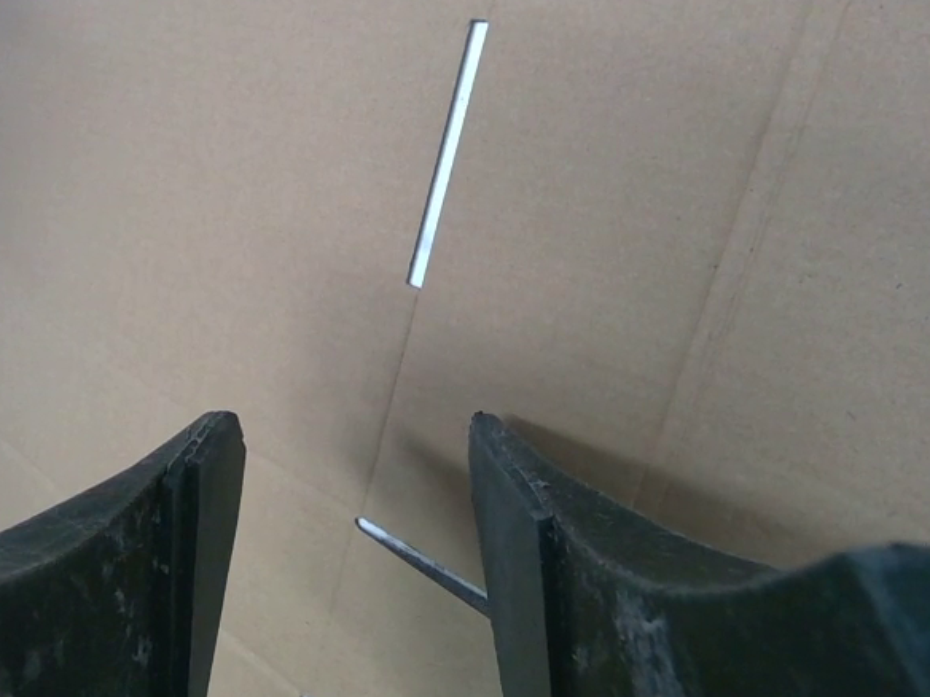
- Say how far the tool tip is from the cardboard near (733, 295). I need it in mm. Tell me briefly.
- Around 78 millimetres to the cardboard near (733, 295).
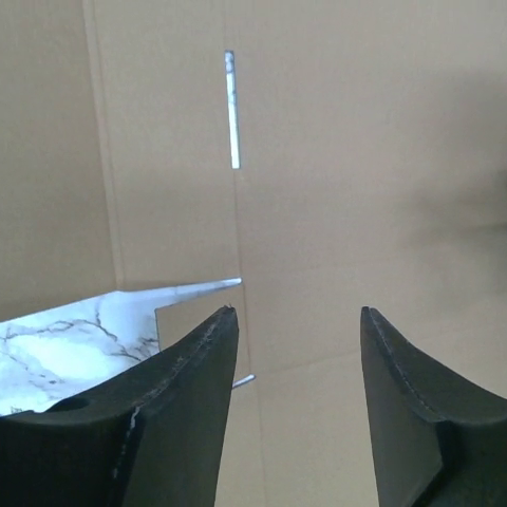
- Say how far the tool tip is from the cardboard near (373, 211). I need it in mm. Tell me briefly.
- Around 149 millimetres to the cardboard near (373, 211).
